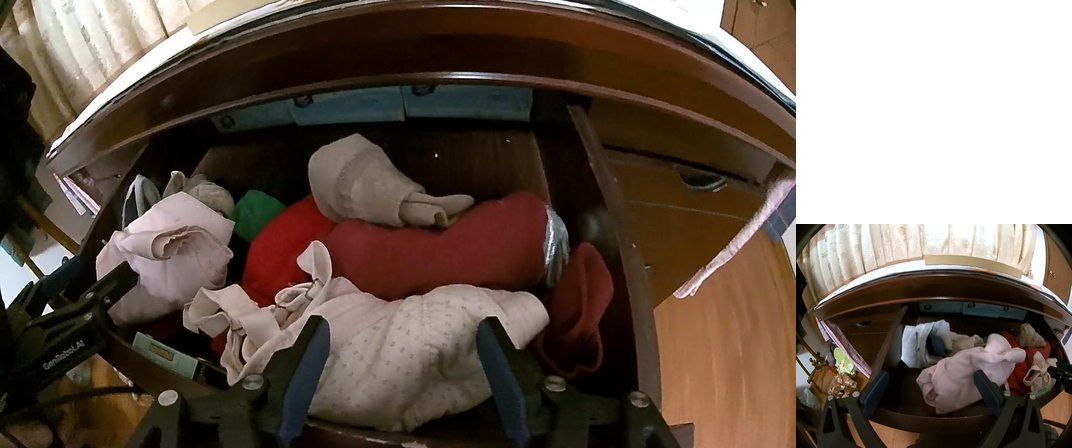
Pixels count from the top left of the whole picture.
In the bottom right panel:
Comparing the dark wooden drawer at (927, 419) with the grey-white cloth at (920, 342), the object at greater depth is the grey-white cloth.
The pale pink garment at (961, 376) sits 11 cm from the camera.
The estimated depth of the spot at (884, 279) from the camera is 15 cm.
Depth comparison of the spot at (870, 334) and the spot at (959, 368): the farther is the spot at (870, 334).
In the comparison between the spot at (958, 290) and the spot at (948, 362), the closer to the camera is the spot at (948, 362).
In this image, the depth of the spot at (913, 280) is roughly 15 cm.
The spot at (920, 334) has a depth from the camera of 15 cm.
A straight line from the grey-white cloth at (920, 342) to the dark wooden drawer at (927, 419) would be 10 cm long.
